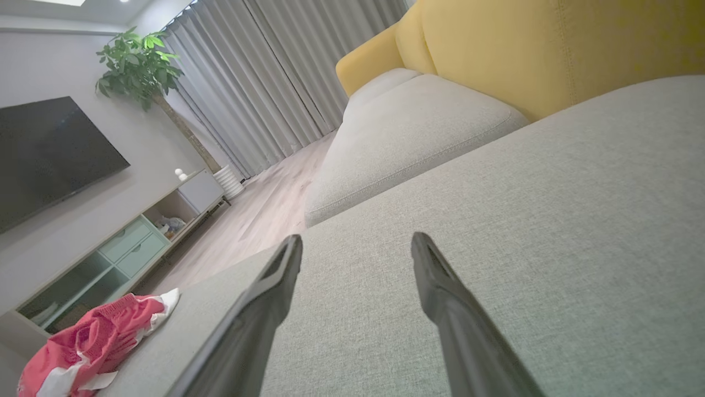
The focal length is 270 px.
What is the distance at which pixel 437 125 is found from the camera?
0.62 metres

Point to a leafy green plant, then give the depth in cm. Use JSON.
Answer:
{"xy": [138, 66], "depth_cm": 259.9}

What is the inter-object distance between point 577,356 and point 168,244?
8.716 ft

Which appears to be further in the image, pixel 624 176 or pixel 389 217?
pixel 389 217

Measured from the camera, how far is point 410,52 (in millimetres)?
1815

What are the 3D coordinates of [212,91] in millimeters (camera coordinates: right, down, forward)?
(-1841, -1700, 3533)

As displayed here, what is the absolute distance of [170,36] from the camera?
323.3 cm

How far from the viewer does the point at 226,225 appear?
8.107 feet

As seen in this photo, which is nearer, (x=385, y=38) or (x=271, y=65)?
(x=385, y=38)

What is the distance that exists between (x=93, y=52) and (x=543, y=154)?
4076 millimetres

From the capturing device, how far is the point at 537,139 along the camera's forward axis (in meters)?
0.34

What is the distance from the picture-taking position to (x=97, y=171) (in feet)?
7.21

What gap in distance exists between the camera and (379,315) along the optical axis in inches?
9.05

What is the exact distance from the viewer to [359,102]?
1842mm

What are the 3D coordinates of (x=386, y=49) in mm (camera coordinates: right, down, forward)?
(308, -1557, 2448)

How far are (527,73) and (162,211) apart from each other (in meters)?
3.08

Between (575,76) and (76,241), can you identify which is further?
(76,241)

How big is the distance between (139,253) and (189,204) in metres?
0.72

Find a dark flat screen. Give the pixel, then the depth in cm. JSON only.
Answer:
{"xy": [49, 154], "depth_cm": 192.1}
